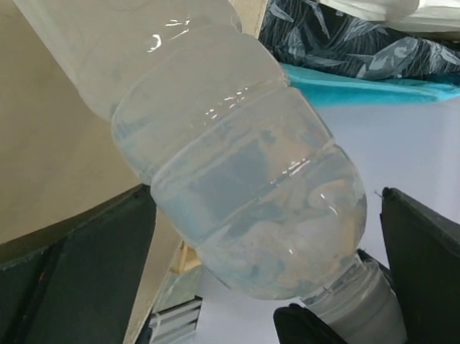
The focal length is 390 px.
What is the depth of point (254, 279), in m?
0.118
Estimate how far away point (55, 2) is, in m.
0.132
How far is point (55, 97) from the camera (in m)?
0.284
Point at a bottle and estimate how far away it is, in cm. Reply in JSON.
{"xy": [243, 166], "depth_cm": 11.5}
